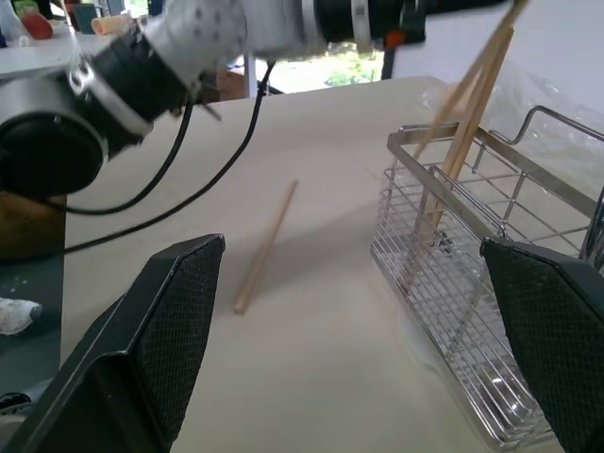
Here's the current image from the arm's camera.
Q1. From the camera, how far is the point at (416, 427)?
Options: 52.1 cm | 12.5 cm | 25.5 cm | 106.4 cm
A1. 25.5 cm

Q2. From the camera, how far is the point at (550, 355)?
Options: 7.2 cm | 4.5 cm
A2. 7.2 cm

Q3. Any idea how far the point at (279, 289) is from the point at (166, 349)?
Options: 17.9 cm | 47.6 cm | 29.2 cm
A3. 29.2 cm

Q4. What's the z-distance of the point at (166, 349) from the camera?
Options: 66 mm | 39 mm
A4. 66 mm

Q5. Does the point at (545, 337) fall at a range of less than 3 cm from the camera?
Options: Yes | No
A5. No

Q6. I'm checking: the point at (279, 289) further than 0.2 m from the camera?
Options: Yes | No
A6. Yes

